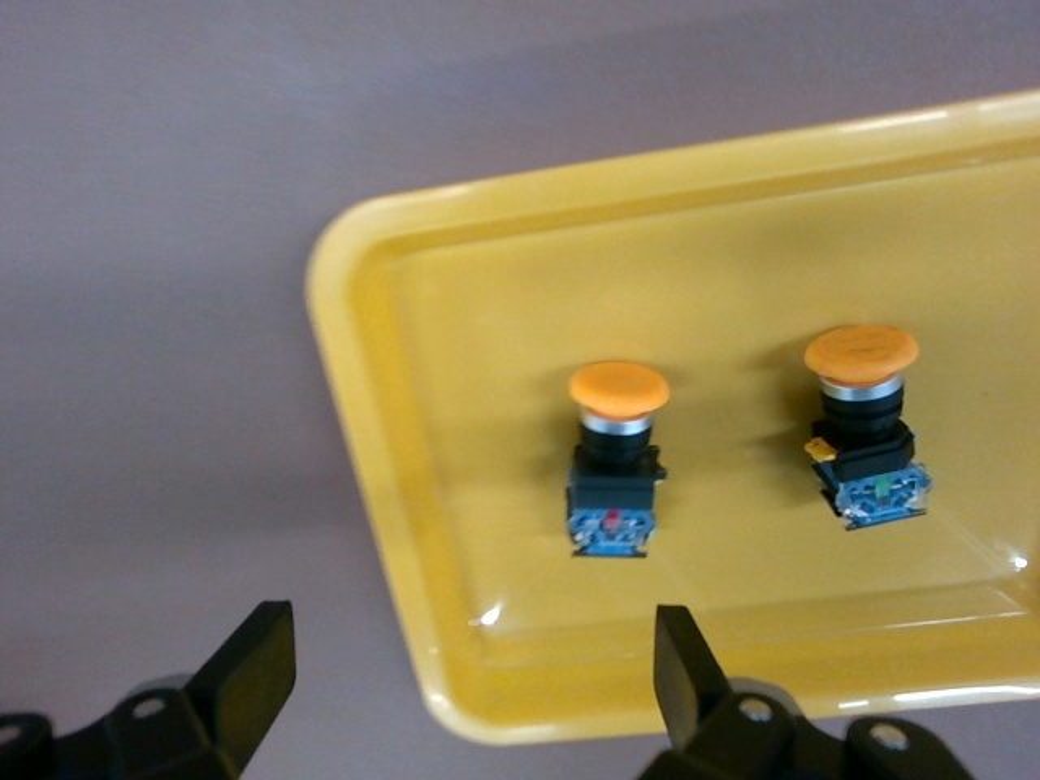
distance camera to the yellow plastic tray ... 26.2 centimeters
